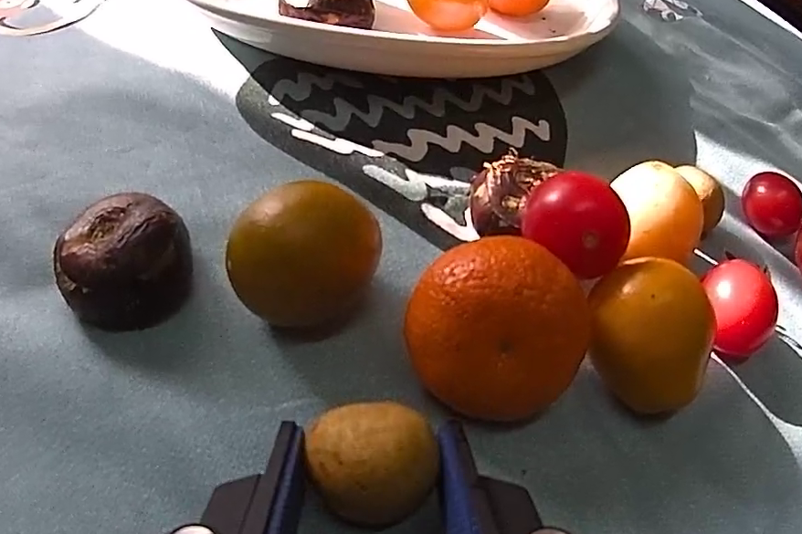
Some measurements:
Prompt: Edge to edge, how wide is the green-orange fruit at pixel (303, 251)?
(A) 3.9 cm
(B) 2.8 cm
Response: A

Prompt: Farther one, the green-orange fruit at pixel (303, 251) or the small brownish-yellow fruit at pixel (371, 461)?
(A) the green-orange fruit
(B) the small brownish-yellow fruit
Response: A

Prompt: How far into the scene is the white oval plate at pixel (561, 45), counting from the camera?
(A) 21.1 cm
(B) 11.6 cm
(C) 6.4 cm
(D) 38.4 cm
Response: A

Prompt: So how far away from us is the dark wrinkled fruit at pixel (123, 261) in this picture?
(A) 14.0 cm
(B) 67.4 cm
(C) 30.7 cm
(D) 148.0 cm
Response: A

